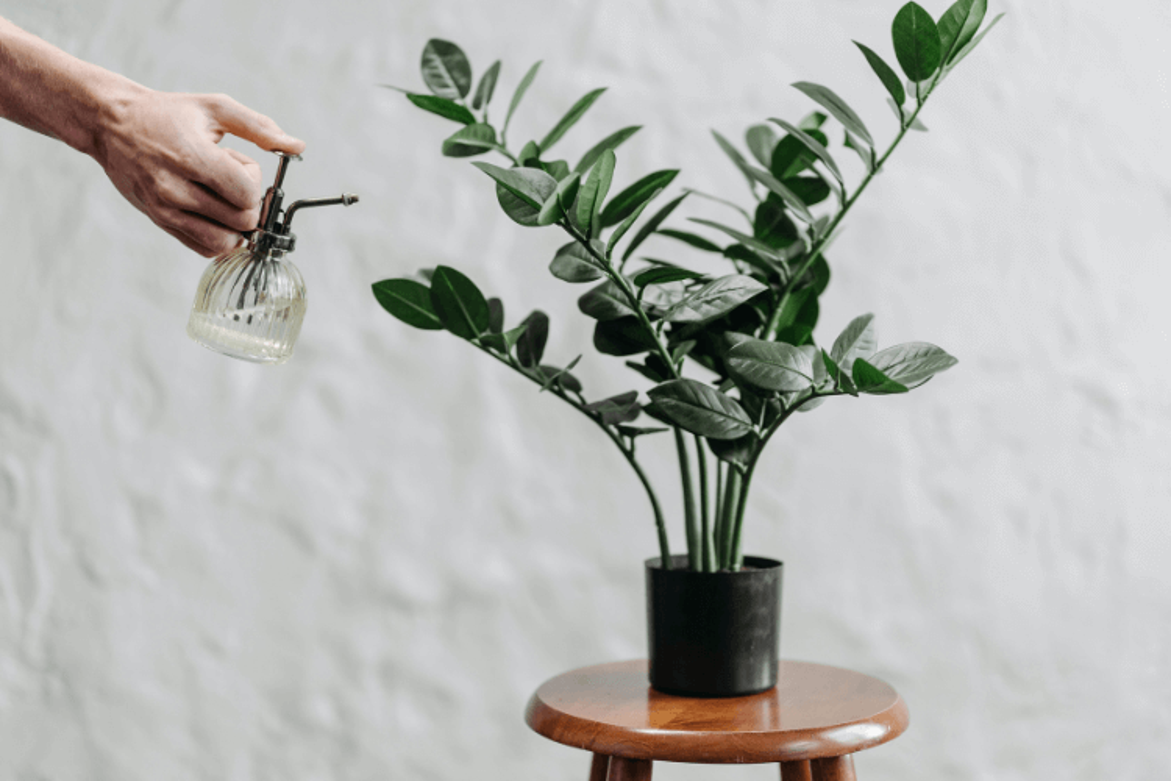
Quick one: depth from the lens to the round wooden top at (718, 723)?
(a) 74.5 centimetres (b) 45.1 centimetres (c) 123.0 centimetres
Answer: c
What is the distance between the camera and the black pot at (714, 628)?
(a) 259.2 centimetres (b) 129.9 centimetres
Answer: b
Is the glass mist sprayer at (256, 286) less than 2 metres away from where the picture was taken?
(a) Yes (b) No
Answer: a
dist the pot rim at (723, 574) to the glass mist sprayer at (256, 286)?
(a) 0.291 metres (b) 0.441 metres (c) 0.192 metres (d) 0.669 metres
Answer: b
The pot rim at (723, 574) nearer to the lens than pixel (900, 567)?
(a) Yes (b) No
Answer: a
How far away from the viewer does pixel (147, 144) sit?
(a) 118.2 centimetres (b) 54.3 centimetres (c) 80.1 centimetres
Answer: a
